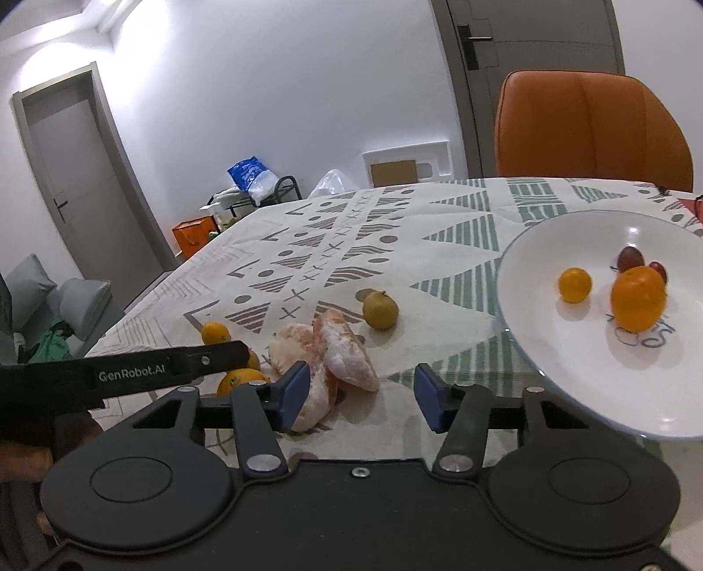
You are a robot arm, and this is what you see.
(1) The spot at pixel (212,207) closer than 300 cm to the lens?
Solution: yes
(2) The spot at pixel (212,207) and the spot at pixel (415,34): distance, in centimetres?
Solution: The distance is about 150.2 cm.
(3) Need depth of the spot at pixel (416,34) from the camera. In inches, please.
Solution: It's roughly 44.7 in from the lens.
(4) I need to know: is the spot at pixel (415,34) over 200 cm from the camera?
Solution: no
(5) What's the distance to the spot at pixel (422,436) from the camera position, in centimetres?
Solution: 15.1 cm, roughly.
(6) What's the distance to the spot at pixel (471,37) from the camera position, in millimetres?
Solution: It's 1063 mm away.
